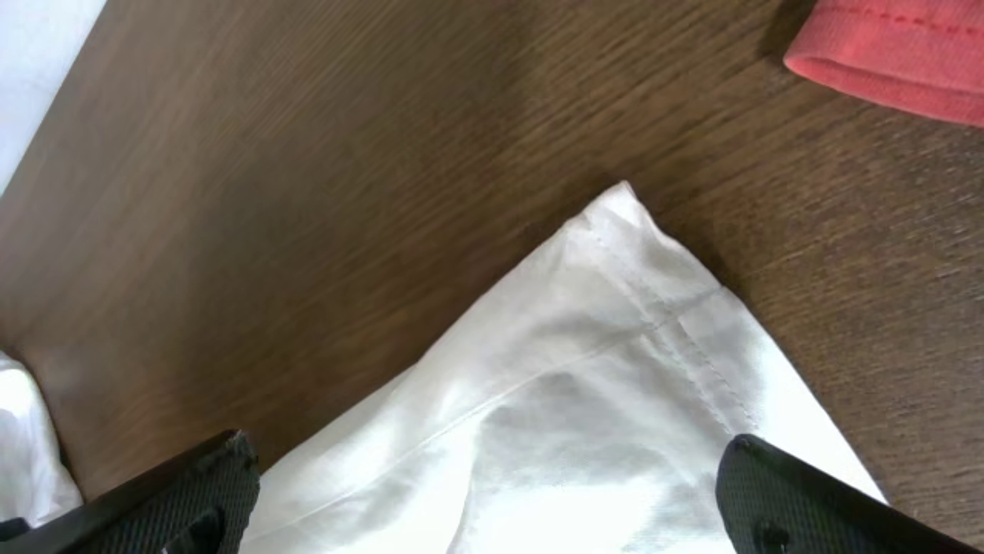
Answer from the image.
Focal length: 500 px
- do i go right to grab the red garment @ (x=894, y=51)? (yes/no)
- Yes
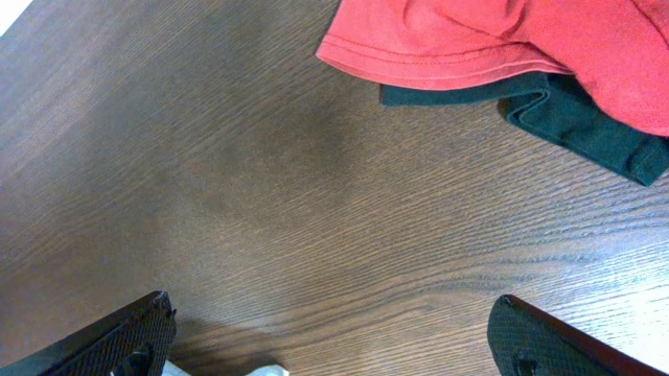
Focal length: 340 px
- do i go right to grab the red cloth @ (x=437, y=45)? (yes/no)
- Yes
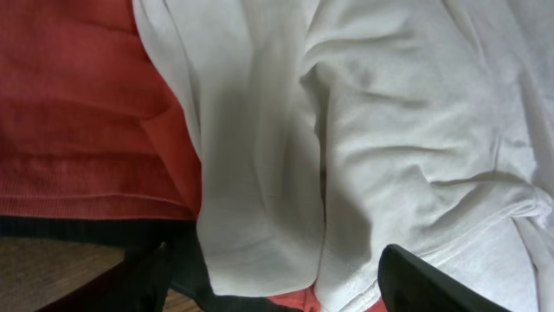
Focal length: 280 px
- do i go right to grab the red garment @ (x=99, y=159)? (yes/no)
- No
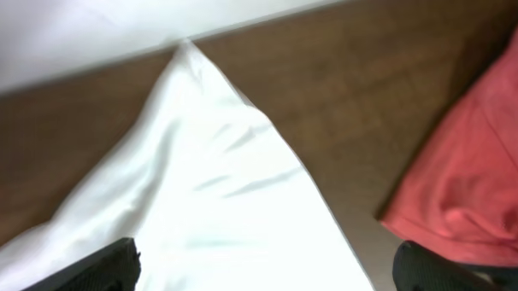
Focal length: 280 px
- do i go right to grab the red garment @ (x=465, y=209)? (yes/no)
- Yes
